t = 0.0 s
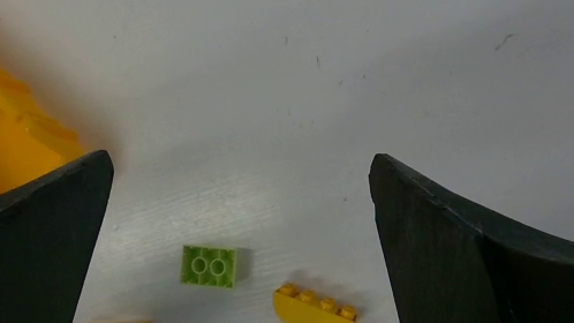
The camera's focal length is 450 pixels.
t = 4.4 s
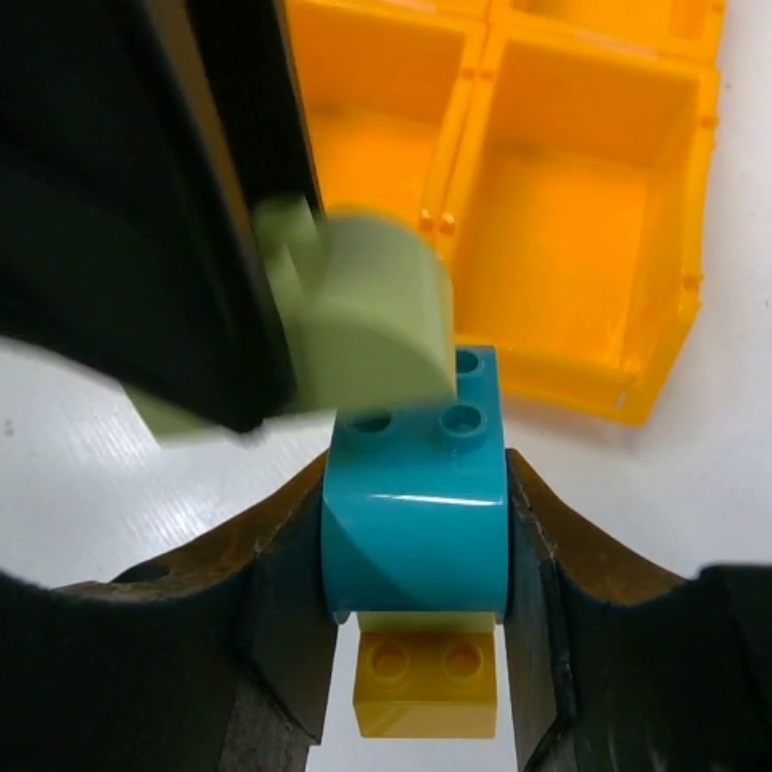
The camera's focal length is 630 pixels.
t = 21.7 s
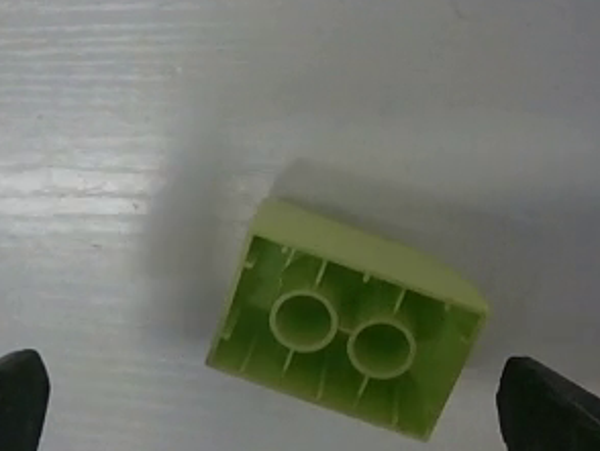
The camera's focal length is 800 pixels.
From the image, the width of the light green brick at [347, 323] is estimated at 4.7 cm.
